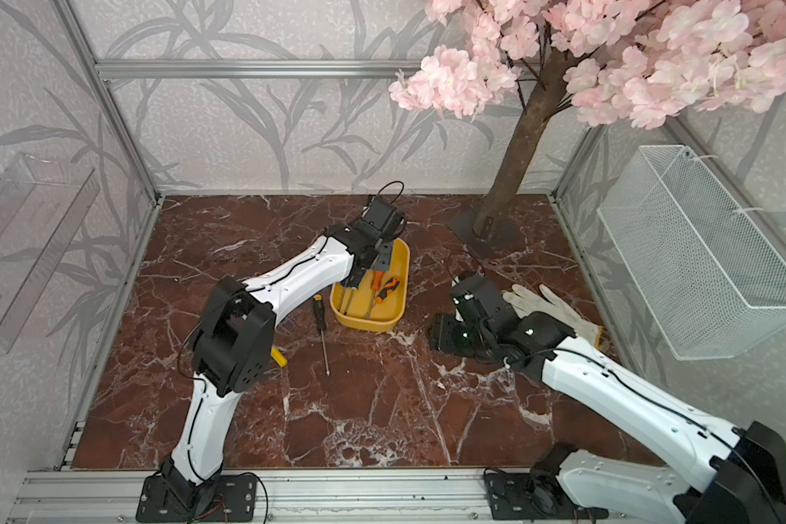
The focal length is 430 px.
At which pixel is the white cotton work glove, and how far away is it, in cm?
(522, 302), 99.8 cm
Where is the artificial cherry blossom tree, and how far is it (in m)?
(650, 4), 0.565 m
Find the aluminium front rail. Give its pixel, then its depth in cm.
(285, 497), 76.2 cm
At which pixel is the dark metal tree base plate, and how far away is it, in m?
(510, 238), 1.126 m
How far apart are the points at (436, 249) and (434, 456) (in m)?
0.487
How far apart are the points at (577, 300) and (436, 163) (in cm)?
49.6
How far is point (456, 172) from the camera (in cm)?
122.8
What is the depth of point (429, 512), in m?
0.741
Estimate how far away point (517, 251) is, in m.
1.103
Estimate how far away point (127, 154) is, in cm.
111.4
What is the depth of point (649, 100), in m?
0.522
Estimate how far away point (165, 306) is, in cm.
99.9
